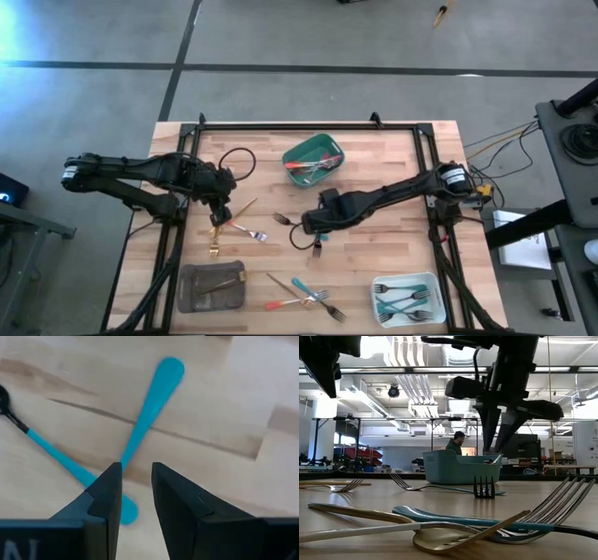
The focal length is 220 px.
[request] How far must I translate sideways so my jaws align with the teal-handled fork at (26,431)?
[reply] 8.9 centimeters left
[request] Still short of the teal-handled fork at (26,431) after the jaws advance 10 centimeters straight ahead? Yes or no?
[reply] No
